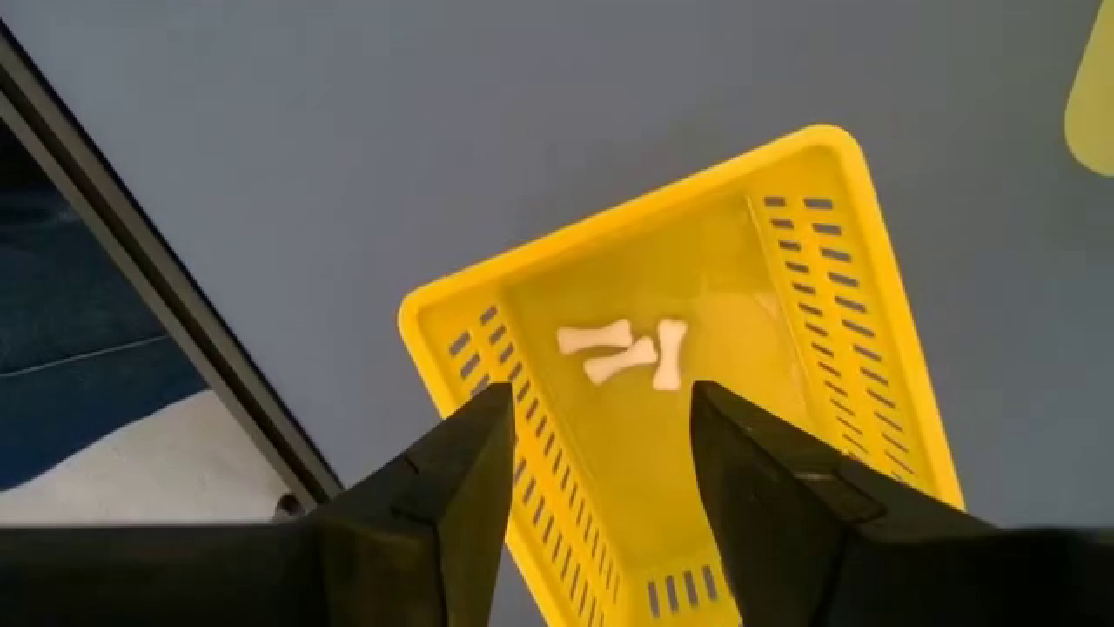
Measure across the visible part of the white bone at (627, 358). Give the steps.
Real span ~ 2.5 cm
Opposite edges: (587, 375), (653, 348)
Apparent span = sqrt((653 - 587)**2 + (375 - 348)**2) = 71 px
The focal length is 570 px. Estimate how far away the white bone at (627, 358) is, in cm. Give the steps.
Distance from the camera = focal length * real span / apparent span = 570 * 2.5 / 71 = 20.1 cm
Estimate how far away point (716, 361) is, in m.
0.195
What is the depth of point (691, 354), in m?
0.195
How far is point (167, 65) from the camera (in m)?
0.183
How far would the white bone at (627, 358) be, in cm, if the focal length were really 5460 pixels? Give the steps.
Distance from the camera = focal length * real span / apparent span = 5460 * 2.5 / 71 = 192.3 cm
